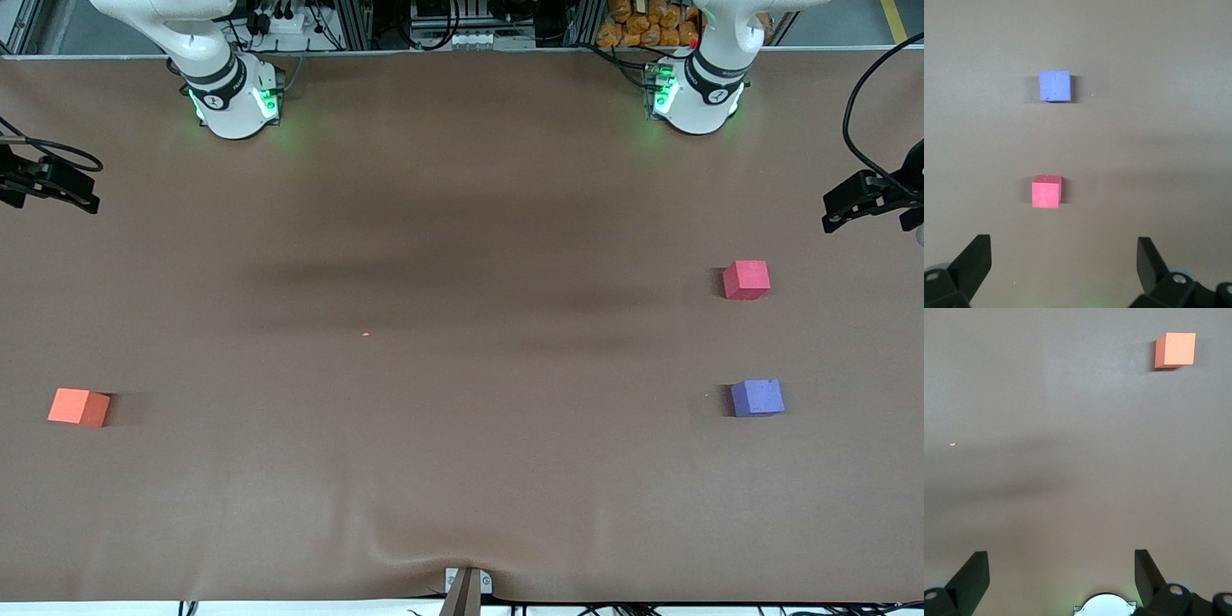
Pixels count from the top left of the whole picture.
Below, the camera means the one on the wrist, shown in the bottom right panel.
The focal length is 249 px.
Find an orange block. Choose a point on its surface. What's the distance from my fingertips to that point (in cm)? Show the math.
Where the fingertips would meet: pixel (1061, 553), depth ≈ 16.4 cm
Orange block: pixel (1176, 350), depth ≈ 49.9 cm
Ahead = object depth - fingertip depth = 49.9 - 16.4 = 33.5 cm
Right of the fingertips ≈ 21.0 cm
Down from the fingertips ≈ -28.9 cm
Total distance = √(ahead² + right² + down²) = √(33.5² + 21.0² + (-28.9)²) = 49.0 cm
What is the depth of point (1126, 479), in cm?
62.5
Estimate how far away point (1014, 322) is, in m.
0.533
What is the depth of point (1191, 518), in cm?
65.4
